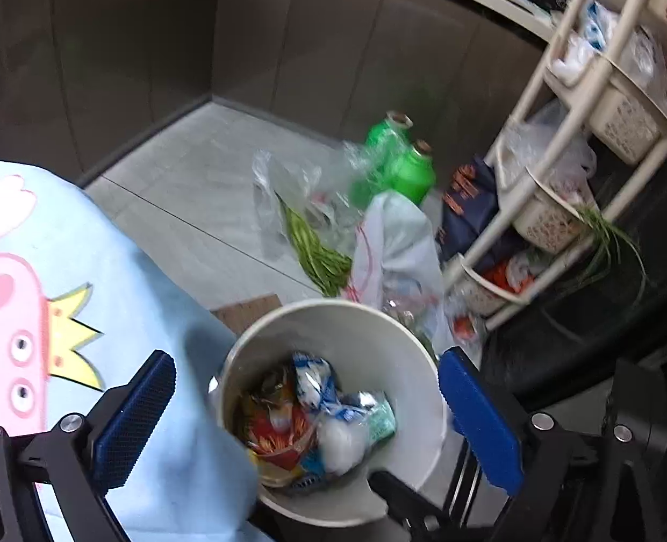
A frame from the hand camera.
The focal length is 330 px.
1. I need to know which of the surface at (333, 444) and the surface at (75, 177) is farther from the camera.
the surface at (75, 177)
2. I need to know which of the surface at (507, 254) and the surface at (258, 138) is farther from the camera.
the surface at (258, 138)
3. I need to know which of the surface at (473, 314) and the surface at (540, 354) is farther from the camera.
the surface at (473, 314)
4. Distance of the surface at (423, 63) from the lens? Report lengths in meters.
0.866 metres
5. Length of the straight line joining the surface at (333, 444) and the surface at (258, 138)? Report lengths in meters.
1.142 metres
